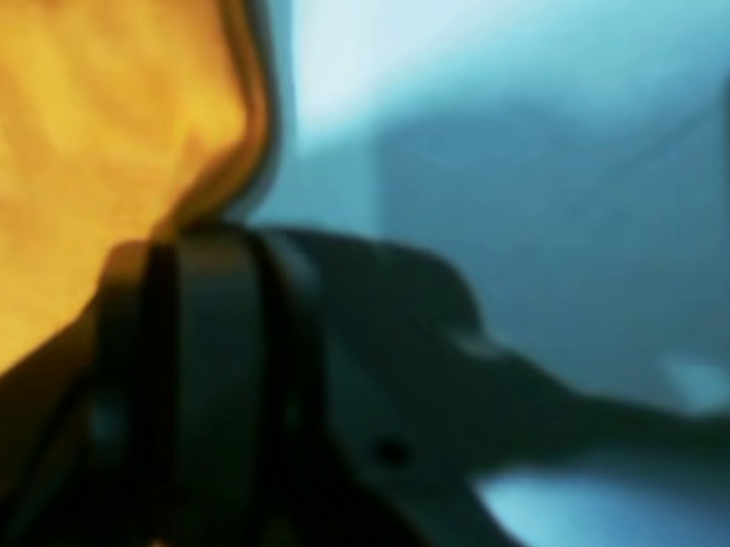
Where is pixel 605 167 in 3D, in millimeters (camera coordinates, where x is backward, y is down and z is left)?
(-118, -12, -27)

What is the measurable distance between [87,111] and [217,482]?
64mm

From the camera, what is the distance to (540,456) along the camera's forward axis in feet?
0.42

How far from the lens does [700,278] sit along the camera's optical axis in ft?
0.39

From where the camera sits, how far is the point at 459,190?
0.401ft

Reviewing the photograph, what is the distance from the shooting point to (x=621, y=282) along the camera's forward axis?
0.12 meters

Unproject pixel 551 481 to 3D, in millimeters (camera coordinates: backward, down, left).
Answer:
(-130, 27, -24)

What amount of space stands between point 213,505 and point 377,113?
5.6 cm

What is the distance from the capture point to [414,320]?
12.8 centimetres

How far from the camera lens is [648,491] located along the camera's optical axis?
12.8cm

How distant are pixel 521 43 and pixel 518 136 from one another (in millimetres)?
11

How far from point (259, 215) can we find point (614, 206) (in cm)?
4.3

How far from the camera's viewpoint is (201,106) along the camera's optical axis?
0.407ft

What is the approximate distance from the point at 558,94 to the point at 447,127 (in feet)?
0.04

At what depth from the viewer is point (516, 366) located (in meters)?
0.13

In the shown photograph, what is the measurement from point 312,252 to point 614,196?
3.7 centimetres

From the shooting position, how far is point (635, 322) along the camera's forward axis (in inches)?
4.83

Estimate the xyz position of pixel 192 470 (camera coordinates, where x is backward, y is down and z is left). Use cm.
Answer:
(-8.5, 1.8, 1.6)
